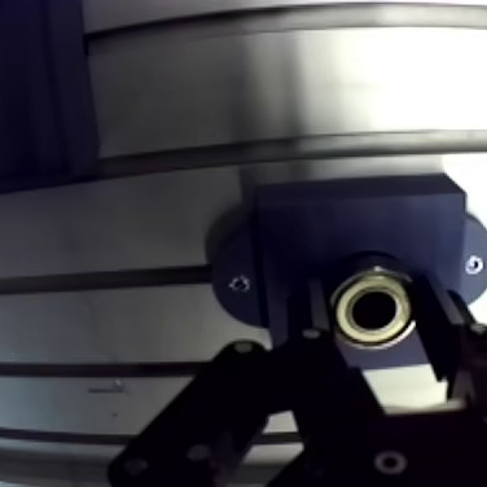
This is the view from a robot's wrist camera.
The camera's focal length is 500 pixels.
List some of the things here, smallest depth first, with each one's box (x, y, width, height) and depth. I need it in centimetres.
- metal bolt: [465, 255, 19, 20], 19.8 cm
- metal bolt: [228, 275, 23, 18], 19.9 cm

